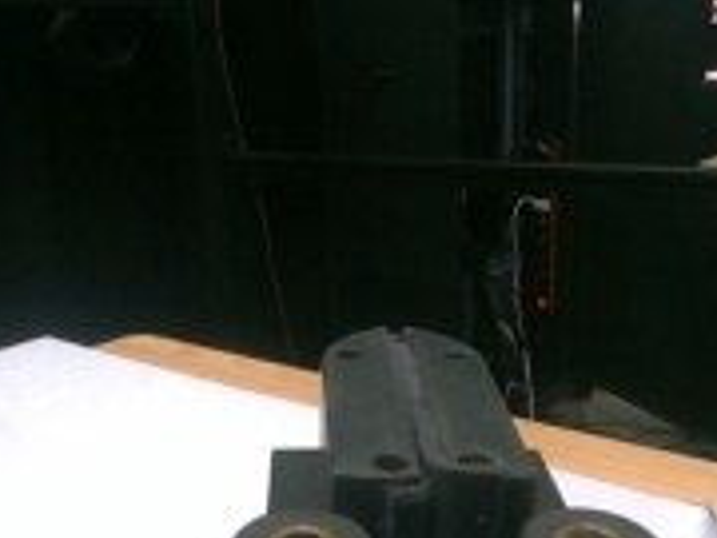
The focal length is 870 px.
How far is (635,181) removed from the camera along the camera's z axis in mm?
1122

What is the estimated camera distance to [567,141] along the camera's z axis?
2.24 metres

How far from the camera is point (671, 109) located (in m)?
2.01

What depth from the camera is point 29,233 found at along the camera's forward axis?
115.7cm

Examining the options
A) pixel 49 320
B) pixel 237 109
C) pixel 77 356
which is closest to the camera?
pixel 77 356

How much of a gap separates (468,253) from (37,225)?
102.4cm

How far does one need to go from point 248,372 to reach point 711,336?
1515mm

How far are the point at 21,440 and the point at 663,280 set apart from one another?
69.16 inches

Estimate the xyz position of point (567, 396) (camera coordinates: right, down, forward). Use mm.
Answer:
(544, 337, 2286)

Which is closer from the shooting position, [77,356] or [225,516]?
[225,516]

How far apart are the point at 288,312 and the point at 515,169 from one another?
59.8 cm

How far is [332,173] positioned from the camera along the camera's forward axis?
137.3cm

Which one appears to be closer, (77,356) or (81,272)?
(77,356)

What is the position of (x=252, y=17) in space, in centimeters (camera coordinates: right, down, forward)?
(-18.7, -43.4, 154.3)

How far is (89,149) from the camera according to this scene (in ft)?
4.06

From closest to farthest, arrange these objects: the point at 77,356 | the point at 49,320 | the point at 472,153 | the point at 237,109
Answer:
the point at 77,356 → the point at 49,320 → the point at 237,109 → the point at 472,153

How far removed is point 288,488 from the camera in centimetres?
8.6

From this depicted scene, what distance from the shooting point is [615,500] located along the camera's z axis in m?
0.45

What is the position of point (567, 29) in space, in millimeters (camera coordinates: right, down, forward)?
(501, -573, 2190)

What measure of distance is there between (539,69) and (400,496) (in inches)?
86.98

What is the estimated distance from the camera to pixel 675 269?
2.00 m

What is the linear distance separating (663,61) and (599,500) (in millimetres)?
1756

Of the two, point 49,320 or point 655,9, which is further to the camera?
point 655,9
